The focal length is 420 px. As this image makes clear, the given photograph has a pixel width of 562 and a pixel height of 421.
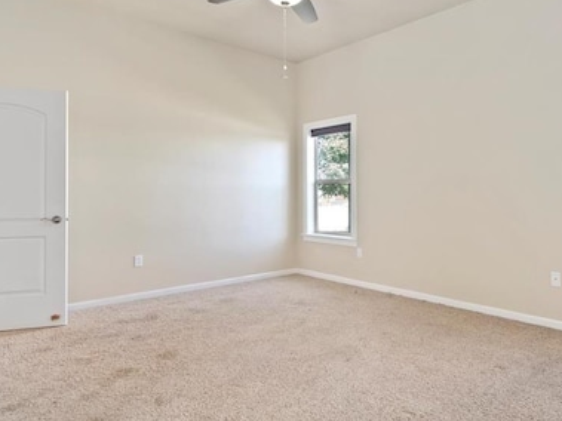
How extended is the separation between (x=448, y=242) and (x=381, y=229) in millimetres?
880

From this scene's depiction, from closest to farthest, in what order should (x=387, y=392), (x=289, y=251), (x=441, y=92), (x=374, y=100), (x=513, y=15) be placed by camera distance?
(x=387, y=392) → (x=513, y=15) → (x=441, y=92) → (x=374, y=100) → (x=289, y=251)

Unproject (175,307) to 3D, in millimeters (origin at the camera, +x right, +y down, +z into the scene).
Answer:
(-986, 938, 4328)

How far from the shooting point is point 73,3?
423 cm

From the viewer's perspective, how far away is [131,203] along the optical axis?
4.64 m

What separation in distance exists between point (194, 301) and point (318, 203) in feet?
6.91

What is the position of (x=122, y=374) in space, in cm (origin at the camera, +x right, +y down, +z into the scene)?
(-96, 101, 283)

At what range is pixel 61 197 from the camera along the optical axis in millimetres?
3956

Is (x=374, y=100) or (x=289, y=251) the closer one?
(x=374, y=100)

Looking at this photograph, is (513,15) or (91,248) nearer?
(513,15)

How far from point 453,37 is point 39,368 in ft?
14.0

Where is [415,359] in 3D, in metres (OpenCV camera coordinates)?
(0.92, 1.01, 2.75)

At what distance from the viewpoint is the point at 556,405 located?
205 centimetres

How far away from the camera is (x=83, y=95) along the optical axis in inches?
172

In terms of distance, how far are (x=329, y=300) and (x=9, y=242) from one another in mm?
2861

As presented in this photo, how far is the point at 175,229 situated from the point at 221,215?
1.85ft

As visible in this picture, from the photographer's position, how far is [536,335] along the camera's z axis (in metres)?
3.02

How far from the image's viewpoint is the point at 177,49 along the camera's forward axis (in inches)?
189

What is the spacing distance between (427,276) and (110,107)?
366cm

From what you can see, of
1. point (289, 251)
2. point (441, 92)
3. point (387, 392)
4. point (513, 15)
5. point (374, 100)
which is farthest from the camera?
point (289, 251)

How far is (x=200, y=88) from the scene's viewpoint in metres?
4.99

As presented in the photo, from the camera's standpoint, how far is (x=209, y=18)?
4362mm
